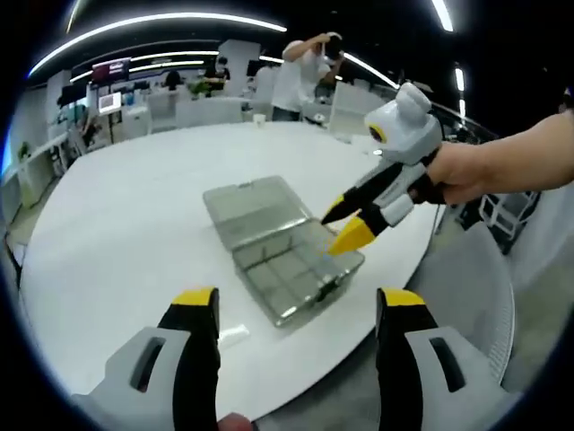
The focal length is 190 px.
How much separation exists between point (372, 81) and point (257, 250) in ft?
17.745

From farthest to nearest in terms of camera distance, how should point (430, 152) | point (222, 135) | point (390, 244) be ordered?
point (222, 135) → point (390, 244) → point (430, 152)

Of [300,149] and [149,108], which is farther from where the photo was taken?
[149,108]

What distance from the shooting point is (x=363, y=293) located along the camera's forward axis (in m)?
0.269

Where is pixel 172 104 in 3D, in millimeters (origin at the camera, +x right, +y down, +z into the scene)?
(-1265, -1084, 1461)

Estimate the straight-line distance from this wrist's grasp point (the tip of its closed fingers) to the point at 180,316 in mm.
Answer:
76

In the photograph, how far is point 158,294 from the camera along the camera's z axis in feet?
0.662

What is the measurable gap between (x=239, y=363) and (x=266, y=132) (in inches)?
39.86

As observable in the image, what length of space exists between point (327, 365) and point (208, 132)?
3.424ft

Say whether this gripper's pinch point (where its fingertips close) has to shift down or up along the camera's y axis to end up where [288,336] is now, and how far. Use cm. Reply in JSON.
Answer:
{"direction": "down", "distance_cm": 10.9}

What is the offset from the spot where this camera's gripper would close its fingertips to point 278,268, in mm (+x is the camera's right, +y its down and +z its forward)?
(-22, 42, 162)

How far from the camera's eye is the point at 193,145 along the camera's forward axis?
690 millimetres

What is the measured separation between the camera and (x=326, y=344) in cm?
19.6

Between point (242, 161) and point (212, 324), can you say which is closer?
point (212, 324)

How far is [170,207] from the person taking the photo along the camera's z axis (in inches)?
13.96

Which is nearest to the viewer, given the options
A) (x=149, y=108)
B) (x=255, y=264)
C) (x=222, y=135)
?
(x=255, y=264)

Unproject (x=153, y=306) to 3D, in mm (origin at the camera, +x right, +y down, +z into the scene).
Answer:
(-194, 134, 184)

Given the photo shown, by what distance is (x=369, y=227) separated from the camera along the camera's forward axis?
0.603 ft

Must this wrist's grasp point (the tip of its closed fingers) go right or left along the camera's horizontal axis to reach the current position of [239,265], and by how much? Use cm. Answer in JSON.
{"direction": "left", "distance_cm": 6.7}

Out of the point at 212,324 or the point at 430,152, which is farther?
the point at 430,152

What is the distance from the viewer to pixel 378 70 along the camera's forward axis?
143.24 inches

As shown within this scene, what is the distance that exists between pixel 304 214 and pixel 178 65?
5333 millimetres

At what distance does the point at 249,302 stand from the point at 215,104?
3.912ft

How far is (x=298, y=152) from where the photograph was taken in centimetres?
76.3

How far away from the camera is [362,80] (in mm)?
3947

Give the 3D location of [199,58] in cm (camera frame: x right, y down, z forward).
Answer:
(-238.1, -376.6, 321.1)

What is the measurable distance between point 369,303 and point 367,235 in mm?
142
